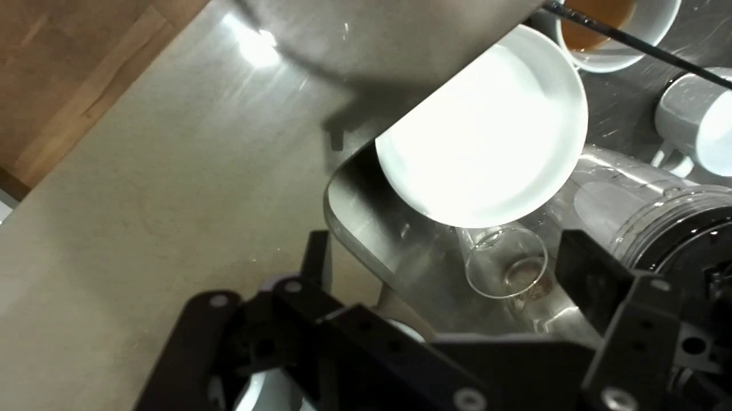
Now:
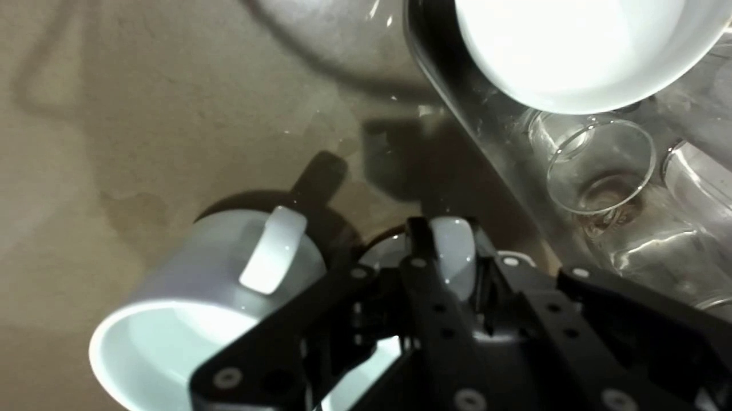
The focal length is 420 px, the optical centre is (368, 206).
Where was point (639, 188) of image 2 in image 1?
[546, 269]
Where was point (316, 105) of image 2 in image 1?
[269, 261]
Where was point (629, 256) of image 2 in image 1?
[548, 324]
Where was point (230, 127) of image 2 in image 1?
[207, 277]
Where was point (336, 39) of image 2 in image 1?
[280, 222]
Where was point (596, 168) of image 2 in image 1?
[514, 251]
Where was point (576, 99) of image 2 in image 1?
[478, 213]
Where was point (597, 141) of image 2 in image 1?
[507, 234]
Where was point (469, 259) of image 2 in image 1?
hidden
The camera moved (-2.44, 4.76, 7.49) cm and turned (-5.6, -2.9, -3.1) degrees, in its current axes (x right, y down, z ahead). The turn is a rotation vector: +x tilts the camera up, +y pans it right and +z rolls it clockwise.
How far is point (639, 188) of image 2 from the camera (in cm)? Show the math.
In image 1: (546, 269)
Lens distortion: small
With the camera's turn undone = (546, 269) rotated by (5.6, 2.9, 3.1) degrees = (567, 239)
Parallax in x = 567 − 639 = -72 px
Pixels from centre = 567 − 368 = 199 px
Depth = (focal length × move right − pixels from centre × move ahead) / parallax = (420 × (-2.44) − 199 × 7.49) / (-72) = (-1024.8 − 1490.51) / (-72) = -2515.31 / (-72) = 34.9 cm
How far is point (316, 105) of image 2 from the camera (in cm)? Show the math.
In image 1: (269, 261)
Lens distortion: small
With the camera's turn undone = (269, 261) rotated by (5.6, 2.9, 3.1) degrees = (290, 215)
Parallax in y = 215 − 105 = 110 px
Pixels from centre = 215 − 206 = 9 px
Depth = (focal length × move down − pixels from centre × move ahead) / parallax = (420 × 4.76 − 9 × 7.49) / 110 = (1999.2 − 67.41) / 110 = 1931.79 / 110 = 17.6 cm
